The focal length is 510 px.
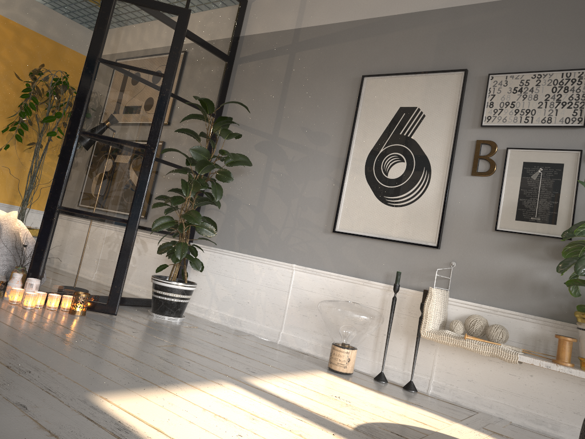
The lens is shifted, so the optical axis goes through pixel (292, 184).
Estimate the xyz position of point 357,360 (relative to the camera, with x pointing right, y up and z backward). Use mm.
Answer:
(441, -1187, -3411)

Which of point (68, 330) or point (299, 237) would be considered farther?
point (299, 237)

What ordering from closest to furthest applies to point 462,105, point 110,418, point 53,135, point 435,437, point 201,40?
1. point 110,418
2. point 435,437
3. point 462,105
4. point 201,40
5. point 53,135

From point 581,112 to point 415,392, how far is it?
1.94 m

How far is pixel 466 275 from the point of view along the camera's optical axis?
3.15 metres

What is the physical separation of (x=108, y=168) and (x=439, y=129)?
2343mm

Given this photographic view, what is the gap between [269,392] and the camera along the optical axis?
240 cm

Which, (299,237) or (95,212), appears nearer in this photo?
(95,212)

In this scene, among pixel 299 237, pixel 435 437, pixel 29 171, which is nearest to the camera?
pixel 435 437

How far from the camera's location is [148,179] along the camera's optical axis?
12.0 feet

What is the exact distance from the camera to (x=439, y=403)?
289cm

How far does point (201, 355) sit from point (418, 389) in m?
1.35

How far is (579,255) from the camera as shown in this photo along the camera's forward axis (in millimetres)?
2802

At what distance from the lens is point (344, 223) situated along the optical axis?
12.2 ft

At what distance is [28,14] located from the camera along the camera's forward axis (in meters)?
5.88

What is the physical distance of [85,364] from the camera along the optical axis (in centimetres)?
224

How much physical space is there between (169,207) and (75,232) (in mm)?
784

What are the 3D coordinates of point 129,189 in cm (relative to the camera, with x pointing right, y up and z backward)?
(-117, -3, -363)

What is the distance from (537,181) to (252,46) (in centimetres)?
283

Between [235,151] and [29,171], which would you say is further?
[29,171]

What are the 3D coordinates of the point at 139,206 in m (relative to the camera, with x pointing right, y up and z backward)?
(-1.10, -0.15, -3.61)

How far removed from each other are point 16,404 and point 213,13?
3751 mm

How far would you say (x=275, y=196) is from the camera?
4.18 meters
